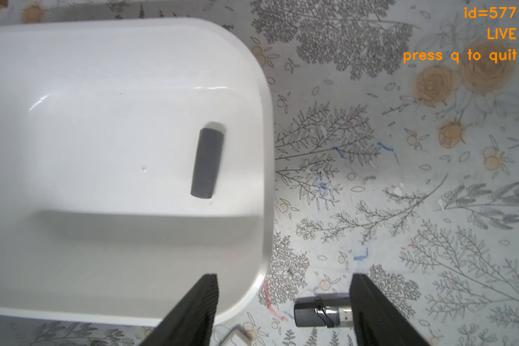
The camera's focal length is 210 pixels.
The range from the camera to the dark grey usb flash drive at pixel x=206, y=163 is 0.174 m.
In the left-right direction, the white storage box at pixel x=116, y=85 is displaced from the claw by 0.147 m left.
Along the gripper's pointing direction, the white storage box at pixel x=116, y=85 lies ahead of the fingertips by 0.129 m.
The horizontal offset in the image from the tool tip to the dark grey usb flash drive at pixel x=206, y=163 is 0.065 m left.
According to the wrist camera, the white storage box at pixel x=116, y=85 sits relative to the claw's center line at 0.064 m up.
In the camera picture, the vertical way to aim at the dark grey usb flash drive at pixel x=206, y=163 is up.
